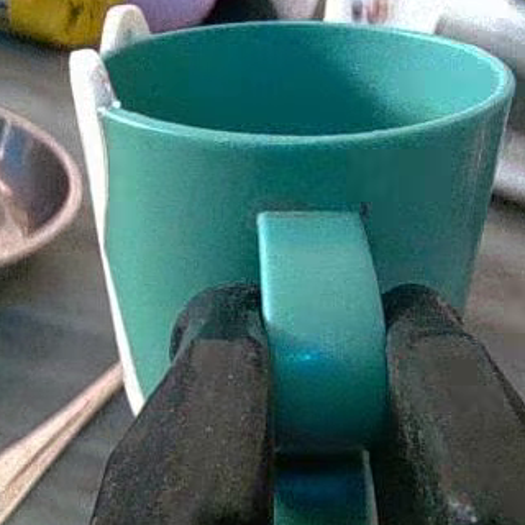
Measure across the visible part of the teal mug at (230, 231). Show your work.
True size ≈ 7.1 cm
Opposite edges: (95, 220), (474, 252)
Size in pixels = sqrt((474 - 95)^2 + (252 - 220)^2) = 380 px
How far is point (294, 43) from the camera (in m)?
0.16
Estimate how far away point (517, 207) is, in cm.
48.0
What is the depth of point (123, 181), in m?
0.11
